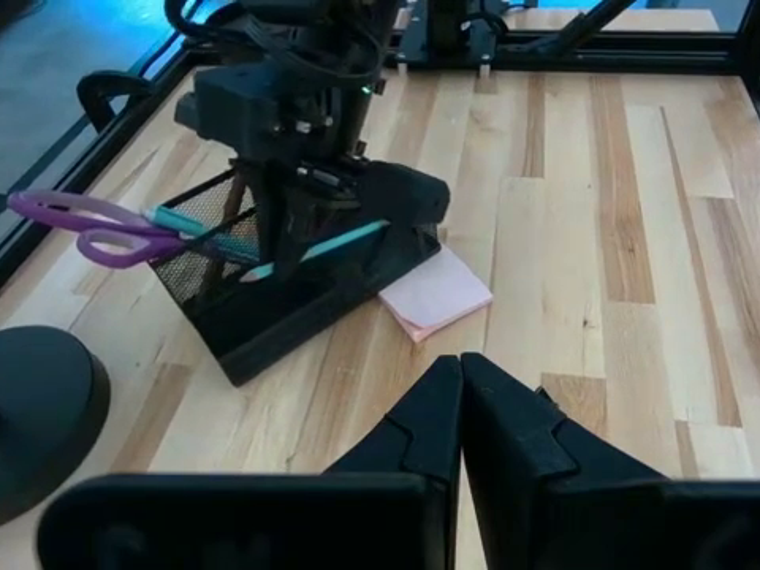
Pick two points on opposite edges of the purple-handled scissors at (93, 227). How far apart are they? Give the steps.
Real size ≈ 3.5 cm
Edge pixels: (82, 252), (105, 202)
Apparent size = √((105 - 82)² + (252 - 202)²) = 55 px
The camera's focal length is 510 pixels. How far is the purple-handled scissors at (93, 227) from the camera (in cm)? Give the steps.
Depth = focal length · real size / apparent size = 510 · 3.5 / 55 = 32.5 cm
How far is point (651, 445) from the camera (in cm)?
33.8
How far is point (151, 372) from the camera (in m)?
0.40
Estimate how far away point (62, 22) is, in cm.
290.4
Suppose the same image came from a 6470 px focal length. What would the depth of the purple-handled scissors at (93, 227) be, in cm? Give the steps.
Depth = focal length · real size / apparent size = 6470 · 3.5 / 55 = 411.7 cm
